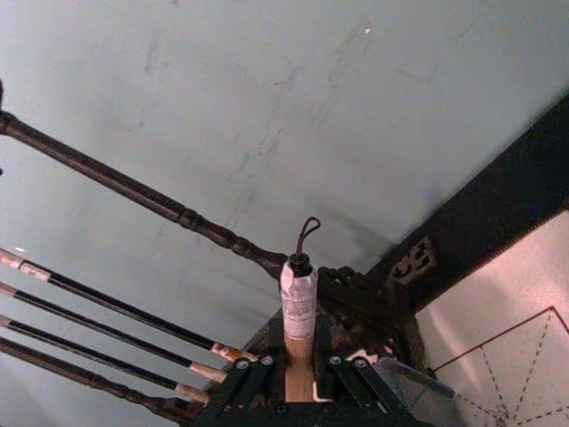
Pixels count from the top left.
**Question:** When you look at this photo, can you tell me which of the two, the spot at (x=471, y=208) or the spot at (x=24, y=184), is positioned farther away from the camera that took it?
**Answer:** The spot at (x=24, y=184)

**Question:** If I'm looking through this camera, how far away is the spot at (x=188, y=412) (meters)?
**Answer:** 0.375 m

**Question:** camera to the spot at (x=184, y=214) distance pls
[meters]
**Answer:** 0.233 m

